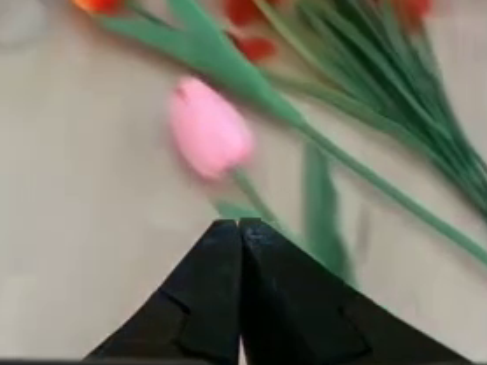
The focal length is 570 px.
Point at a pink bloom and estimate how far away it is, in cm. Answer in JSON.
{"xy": [209, 127], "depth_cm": 24.4}
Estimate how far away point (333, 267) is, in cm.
25.0
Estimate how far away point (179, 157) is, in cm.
27.1
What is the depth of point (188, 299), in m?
0.07
